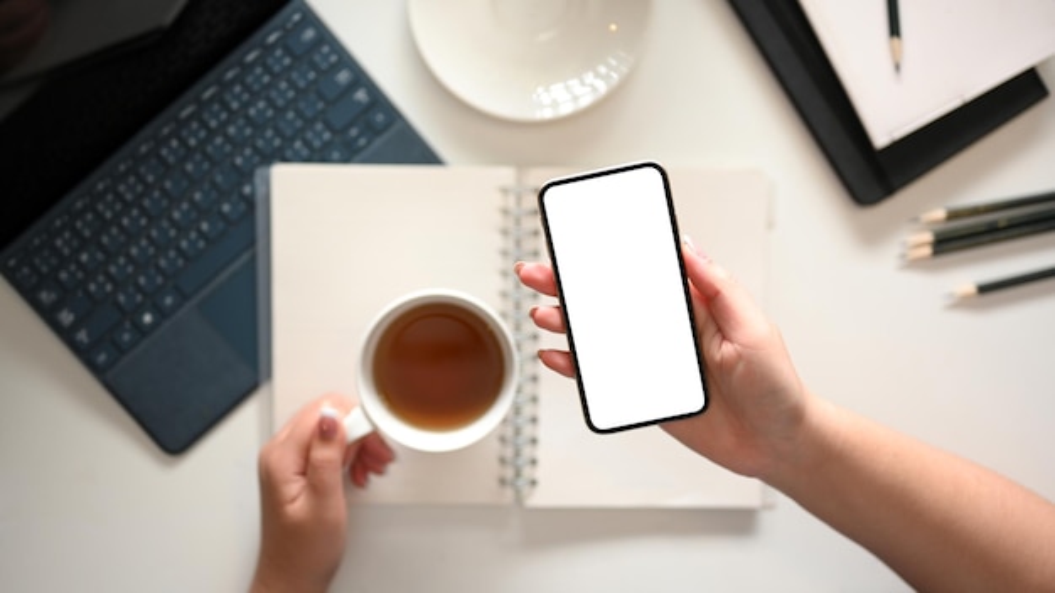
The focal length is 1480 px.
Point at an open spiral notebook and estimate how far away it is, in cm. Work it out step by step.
Location: (479, 255)
Edges: (272, 235), (762, 487)
Span in pixels = sqrt((762 - 272)**2 + (487 - 235)**2) = 551 px
Physical span ~ 34.8 cm
Distance from the camera = focal length * physical span / span in pixels = 1480 * 34.8 / 551 = 93.5 cm
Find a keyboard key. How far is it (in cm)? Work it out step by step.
Location: (216, 258)
Edges: (181, 290), (251, 226)
Span in pixels = sqrt((251 - 181)**2 + (290 - 226)**2) = 95 px
Physical span ~ 6.0 cm
Distance from the camera = focal length * physical span / span in pixels = 1480 * 6.0 / 95 = 93.5 cm
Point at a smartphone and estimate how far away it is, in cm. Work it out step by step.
Location: (626, 297)
Edges: (599, 172), (646, 425)
Span in pixels = sqrt((646 - 599)**2 + (425 - 172)**2) = 257 px
Physical span ~ 13.9 cm
Distance from the camera = focal length * physical span / span in pixels = 1480 * 13.9 / 257 = 80.0 cm
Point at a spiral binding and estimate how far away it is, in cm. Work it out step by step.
Location: (526, 344)
Edges: (519, 186), (519, 502)
Span in pixels = 502 - 186 = 316 px
Physical span ~ 19.9 cm
Distance from the camera = focal length * physical span / span in pixels = 1480 * 19.9 / 316 = 93.2 cm
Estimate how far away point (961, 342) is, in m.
0.942
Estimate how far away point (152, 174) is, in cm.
93.6
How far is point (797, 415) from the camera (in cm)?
84.9
